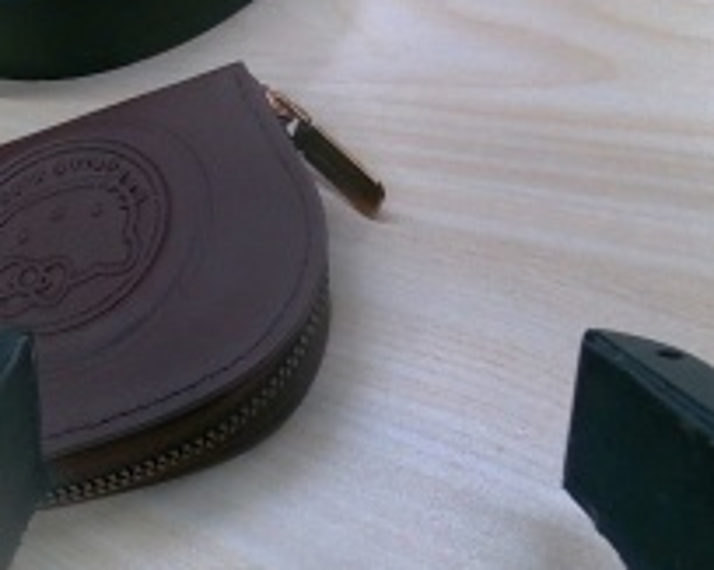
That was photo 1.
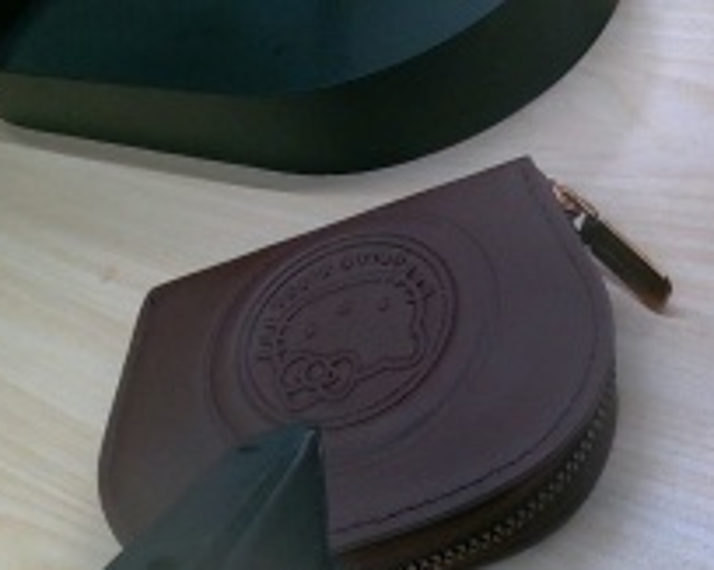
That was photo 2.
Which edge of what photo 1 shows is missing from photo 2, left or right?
right
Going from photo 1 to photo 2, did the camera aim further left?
yes
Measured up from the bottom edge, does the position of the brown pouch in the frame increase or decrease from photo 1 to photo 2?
decrease
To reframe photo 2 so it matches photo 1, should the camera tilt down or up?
down
